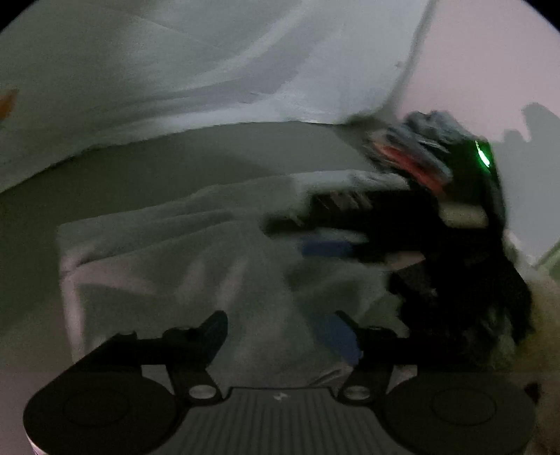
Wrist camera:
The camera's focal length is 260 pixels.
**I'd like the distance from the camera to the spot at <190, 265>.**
About 24.8 centimeters.

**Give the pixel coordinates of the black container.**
Not found.

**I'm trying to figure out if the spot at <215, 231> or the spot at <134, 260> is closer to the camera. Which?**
The spot at <134, 260>.

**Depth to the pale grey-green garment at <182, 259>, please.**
About 24.9 centimeters.

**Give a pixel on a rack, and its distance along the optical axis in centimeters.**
Rack not found.

